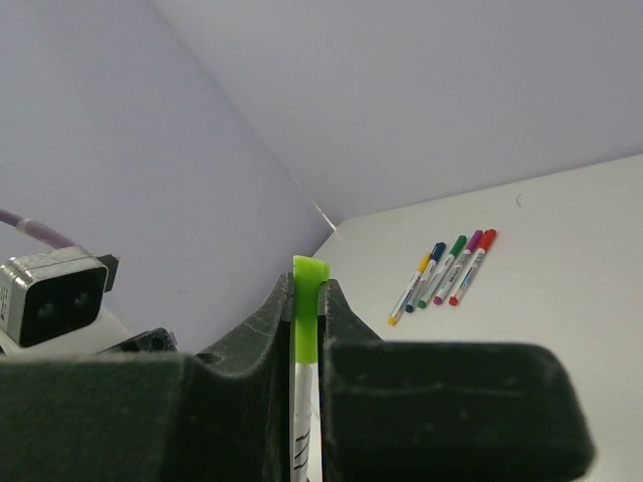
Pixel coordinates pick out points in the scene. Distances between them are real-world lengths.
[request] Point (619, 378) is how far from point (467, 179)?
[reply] 44.5 cm
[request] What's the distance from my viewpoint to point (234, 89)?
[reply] 89.0 cm
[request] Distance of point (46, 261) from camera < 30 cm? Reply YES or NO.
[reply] YES
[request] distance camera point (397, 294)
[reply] 59.9 cm
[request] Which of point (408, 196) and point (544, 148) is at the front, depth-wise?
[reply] Point (544, 148)
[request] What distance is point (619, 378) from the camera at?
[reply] 31.3 cm
